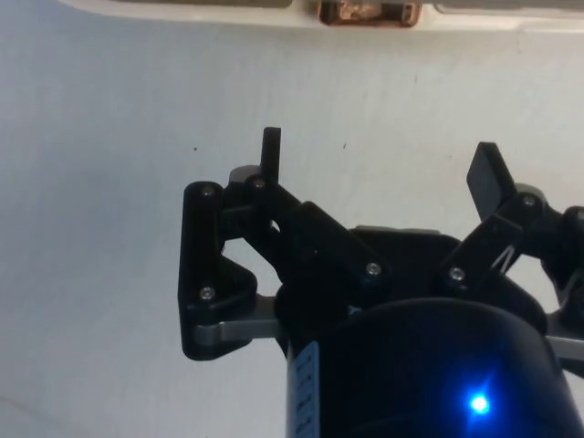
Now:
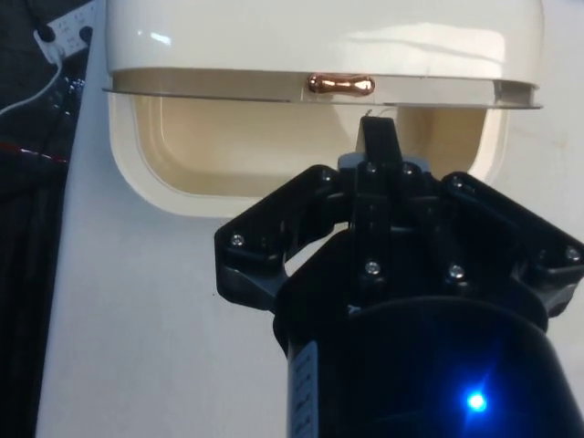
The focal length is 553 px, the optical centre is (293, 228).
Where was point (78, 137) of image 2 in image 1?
out of view
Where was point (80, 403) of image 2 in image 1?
[20, 289]
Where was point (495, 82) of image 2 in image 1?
out of view
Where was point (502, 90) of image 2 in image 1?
out of view
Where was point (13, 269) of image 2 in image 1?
out of view
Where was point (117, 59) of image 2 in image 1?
out of view
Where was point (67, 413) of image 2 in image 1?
[4, 301]
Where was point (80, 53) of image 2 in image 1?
out of view
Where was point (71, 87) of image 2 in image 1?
out of view
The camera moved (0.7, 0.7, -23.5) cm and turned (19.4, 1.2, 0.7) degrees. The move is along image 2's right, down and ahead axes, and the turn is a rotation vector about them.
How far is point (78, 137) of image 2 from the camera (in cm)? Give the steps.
Same point in image 1: out of view, so can't triangulate
Depth by eye ≈ 61.9 cm
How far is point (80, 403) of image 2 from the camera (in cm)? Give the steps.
Same point in image 1: (20, 289)
Lens distortion: small
With the camera's turn undone = (20, 289) rotated by (-19.4, -1.2, -0.7) degrees = (-22, 500)
Parallax in x = -22 − 80 = -102 px
Pixels from centre = -22 − 293 = -315 px
Depth = (focal length × move right − pixels from centre × move ahead) / parallax = (553 × 0.7 − (-315) × (-23.5)) / (-102) = (387.1 − 7402.5) / (-102) = -7015.4 / (-102) = 68.8 cm
